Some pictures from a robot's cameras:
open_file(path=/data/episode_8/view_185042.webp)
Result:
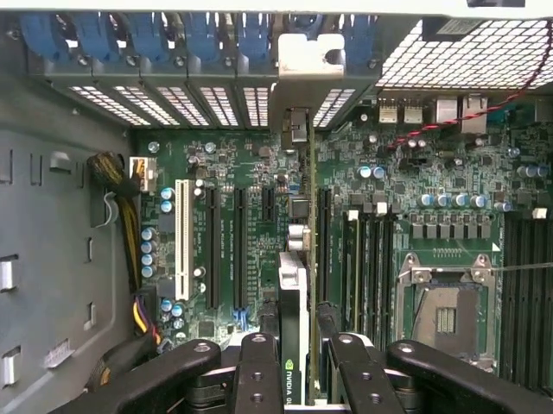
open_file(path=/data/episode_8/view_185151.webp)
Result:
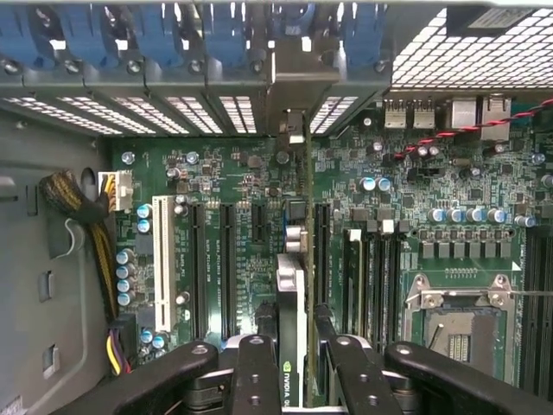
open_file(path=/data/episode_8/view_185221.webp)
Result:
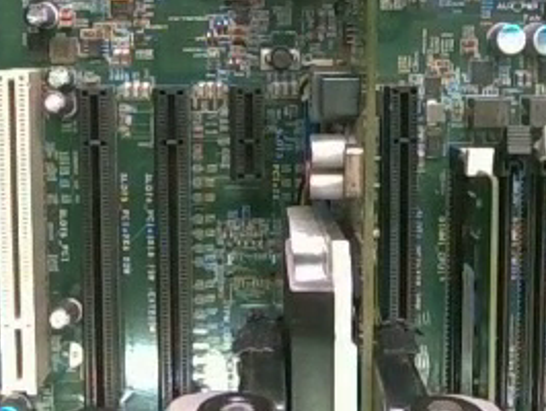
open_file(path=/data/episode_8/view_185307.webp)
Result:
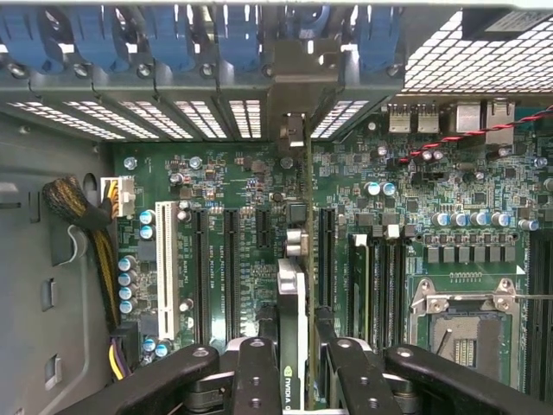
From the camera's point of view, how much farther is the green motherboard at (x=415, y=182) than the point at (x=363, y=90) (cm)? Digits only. 10.8
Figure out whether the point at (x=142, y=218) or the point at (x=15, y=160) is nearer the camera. point at (x=15, y=160)
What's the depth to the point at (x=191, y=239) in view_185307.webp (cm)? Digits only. 21.9
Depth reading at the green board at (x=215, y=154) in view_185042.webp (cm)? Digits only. 25.1
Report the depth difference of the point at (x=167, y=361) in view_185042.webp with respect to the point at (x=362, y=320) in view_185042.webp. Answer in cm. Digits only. -16.2
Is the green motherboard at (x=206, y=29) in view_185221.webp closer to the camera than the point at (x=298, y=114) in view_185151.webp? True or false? false
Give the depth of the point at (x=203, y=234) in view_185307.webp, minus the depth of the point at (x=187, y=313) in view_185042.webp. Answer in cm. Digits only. -3.5
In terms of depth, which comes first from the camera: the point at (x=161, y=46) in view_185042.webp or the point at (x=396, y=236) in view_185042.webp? point at (x=161, y=46) in view_185042.webp
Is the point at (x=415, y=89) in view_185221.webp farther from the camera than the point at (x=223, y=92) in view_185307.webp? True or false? true
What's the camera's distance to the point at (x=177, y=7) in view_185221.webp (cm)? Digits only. 21.4
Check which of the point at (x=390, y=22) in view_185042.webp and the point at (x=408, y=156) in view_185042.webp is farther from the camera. point at (x=408, y=156) in view_185042.webp
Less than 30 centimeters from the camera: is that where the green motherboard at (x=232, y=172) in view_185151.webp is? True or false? true
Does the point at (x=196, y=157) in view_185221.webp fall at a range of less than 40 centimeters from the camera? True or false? true
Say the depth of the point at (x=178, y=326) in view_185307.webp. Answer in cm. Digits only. 22.0
